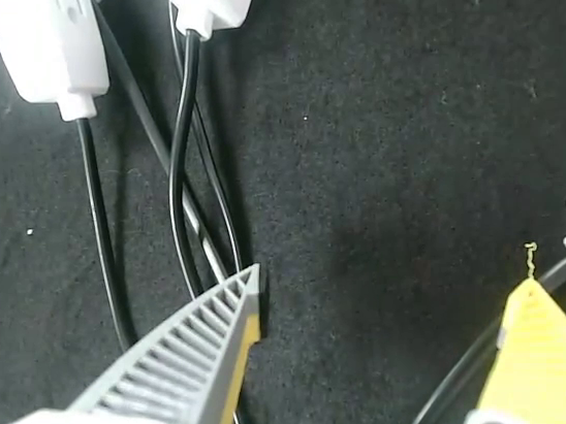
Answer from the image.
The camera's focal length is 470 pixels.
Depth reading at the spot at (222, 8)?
14.1 cm
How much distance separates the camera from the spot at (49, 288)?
17.4 cm
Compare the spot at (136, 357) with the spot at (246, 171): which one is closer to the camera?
the spot at (136, 357)
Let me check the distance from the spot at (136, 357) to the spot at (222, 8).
10.2 cm
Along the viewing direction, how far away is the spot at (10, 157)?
18.2 cm
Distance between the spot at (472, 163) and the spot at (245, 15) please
8.4 cm
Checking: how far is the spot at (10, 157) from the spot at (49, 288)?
5.3 cm
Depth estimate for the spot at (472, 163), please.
13.8 cm
